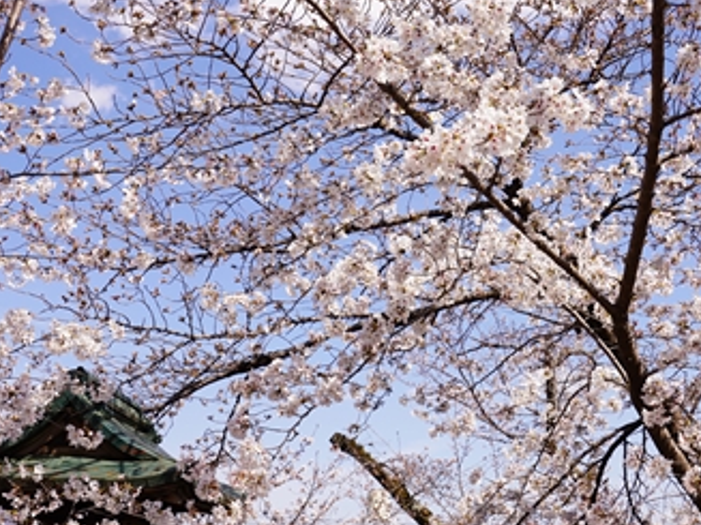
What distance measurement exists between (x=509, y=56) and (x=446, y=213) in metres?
1.20

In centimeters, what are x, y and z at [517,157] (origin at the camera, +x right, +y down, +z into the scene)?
(59, -37, 313)

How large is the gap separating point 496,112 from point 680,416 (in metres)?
2.10

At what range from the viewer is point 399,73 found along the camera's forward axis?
310 centimetres

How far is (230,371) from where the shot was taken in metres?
5.28

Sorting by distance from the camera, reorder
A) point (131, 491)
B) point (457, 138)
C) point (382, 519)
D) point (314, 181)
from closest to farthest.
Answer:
point (457, 138)
point (131, 491)
point (314, 181)
point (382, 519)

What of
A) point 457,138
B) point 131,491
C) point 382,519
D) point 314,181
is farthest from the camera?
point 382,519

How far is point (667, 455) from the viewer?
4329 mm

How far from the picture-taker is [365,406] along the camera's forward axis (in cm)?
471

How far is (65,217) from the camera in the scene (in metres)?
5.20

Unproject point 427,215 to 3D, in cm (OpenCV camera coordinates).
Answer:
(47, -29, 536)

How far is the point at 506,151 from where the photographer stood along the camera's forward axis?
9.36 feet

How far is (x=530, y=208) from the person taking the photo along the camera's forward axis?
4248 millimetres

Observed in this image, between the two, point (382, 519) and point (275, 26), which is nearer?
point (275, 26)

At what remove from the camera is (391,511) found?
9610mm

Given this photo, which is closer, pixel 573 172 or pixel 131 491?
pixel 131 491

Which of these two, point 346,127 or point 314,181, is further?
point 314,181

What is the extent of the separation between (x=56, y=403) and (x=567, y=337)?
3.55 meters

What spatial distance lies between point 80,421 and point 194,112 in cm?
170

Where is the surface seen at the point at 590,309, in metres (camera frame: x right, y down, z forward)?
(1.25, 0.25, 4.61)

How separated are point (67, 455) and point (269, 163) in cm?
188

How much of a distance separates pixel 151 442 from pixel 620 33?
3373 millimetres

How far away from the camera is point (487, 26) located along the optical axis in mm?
3530
